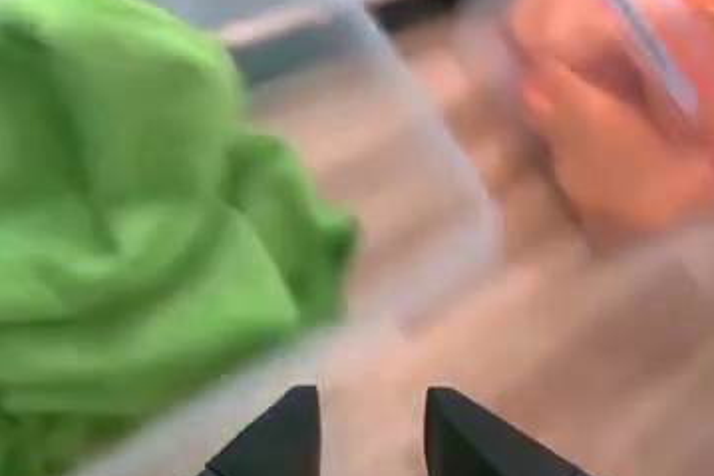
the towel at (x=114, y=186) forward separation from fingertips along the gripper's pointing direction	10.5 centimeters
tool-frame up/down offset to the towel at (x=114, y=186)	2.3 centimeters up
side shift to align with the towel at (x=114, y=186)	7.5 centimeters left
